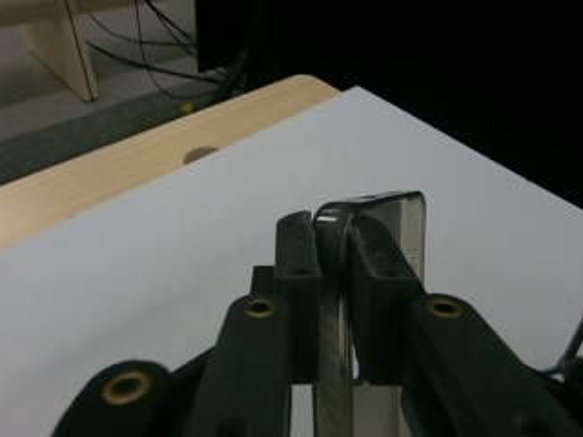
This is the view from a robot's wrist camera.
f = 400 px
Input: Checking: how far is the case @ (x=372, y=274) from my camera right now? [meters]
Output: 0.077 meters
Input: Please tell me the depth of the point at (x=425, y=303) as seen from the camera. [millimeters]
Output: 72 millimeters
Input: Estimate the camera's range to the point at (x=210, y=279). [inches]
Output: 12.2 inches
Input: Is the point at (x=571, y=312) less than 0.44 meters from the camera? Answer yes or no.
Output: yes
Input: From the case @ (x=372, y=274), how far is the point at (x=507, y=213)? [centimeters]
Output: 38.4 centimeters
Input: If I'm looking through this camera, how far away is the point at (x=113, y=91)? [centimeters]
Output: 166.5 centimeters
